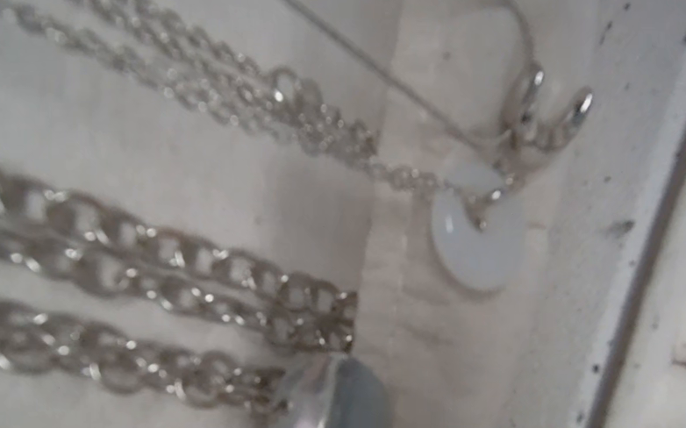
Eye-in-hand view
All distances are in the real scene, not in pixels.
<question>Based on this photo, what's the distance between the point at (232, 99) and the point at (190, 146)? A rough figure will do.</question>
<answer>Roughly 1 cm.</answer>
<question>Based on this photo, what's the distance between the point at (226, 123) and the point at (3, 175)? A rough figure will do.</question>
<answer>Roughly 3 cm.</answer>
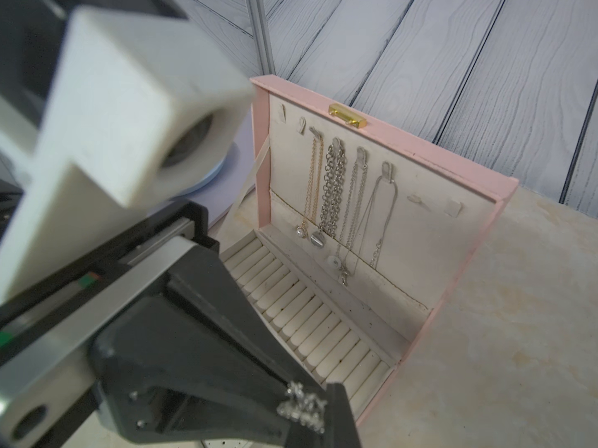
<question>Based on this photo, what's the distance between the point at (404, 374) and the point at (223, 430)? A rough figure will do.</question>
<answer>Roughly 27 cm.</answer>
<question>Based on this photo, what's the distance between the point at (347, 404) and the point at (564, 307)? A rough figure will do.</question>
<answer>Roughly 40 cm.</answer>
